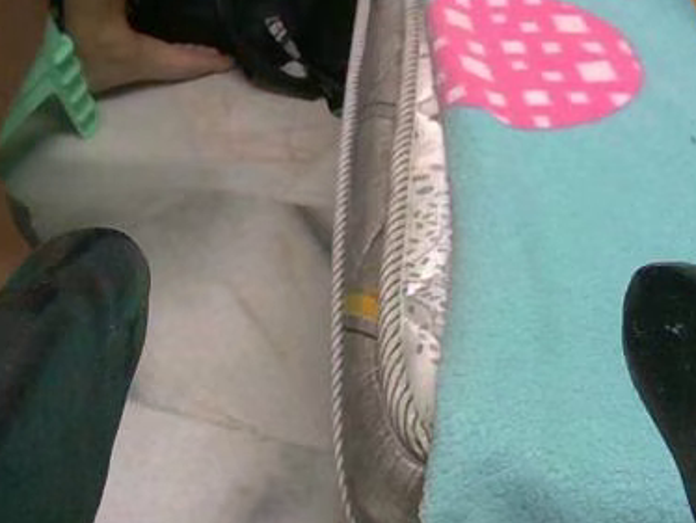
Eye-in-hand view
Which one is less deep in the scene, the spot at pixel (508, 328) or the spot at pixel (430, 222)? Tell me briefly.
Going with the spot at pixel (508, 328).
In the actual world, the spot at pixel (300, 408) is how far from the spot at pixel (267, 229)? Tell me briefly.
Looks like 23.8 cm.
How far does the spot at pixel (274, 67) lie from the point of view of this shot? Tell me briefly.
About 103.0 cm.
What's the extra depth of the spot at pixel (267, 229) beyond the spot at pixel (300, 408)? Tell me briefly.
Something like 14.5 cm.
